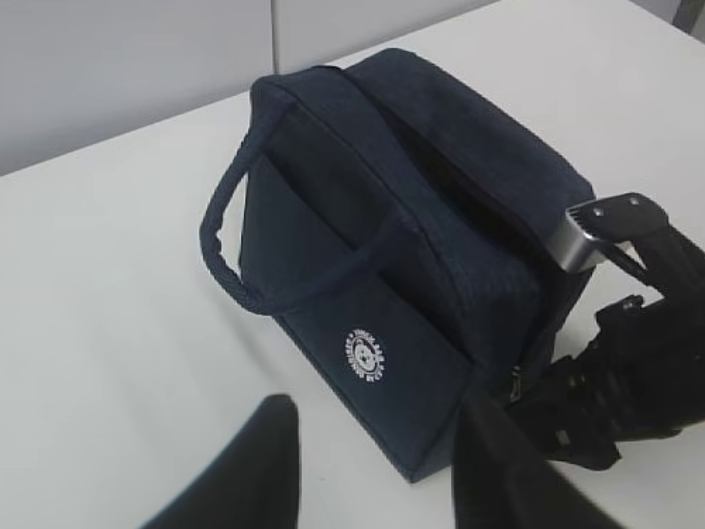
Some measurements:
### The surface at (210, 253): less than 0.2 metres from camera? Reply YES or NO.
NO.

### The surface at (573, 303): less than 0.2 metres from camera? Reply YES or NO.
NO.

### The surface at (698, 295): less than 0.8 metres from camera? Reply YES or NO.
YES.

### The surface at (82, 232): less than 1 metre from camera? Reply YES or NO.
YES.

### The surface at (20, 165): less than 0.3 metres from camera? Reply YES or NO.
NO.

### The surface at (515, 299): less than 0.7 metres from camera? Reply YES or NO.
YES.

